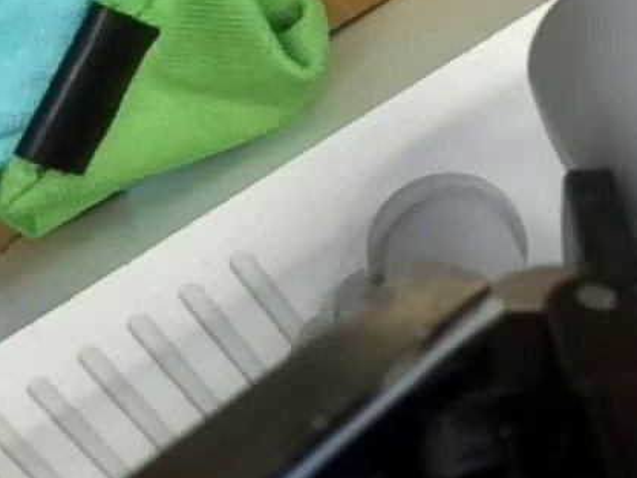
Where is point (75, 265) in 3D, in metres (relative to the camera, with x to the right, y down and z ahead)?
(-0.077, 0.008, 0.384)

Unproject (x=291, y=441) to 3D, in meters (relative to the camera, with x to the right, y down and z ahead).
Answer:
(-0.002, 0.017, 0.100)

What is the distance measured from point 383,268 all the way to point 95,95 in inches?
3.93

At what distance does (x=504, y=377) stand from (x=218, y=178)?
265 millimetres

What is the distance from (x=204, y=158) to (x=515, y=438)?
260 mm

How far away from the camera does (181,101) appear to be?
356mm

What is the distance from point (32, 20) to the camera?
345 mm

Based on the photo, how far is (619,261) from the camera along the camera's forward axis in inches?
5.18

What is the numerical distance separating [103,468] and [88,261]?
68 mm

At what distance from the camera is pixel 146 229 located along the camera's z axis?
14.74 inches

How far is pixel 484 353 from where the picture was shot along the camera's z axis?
4.48 inches

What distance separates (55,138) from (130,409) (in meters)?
0.09

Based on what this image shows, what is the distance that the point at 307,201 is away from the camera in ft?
1.17

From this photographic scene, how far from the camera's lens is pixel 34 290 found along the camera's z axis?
15.33 inches

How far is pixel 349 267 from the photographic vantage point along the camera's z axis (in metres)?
0.36

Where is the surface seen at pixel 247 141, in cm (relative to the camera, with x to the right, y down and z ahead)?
(-2.3, -3.2, 37.9)

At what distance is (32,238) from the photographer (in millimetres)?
417

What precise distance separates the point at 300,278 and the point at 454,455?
0.26m
